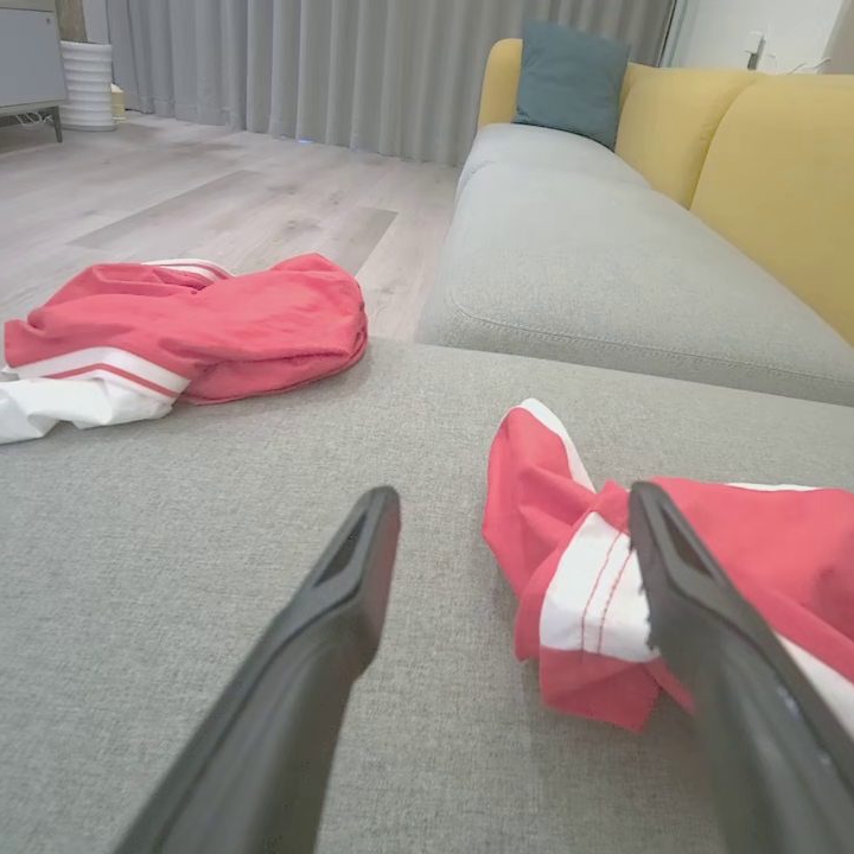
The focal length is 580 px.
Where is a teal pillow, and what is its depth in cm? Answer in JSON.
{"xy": [571, 61], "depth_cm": 240.9}
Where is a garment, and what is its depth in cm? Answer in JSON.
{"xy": [159, 330], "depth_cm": 30.5}
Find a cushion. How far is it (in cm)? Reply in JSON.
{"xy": [586, 276], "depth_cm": 70.8}
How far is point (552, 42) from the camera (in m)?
2.408
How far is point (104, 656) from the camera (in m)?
0.198
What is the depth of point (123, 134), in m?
2.702
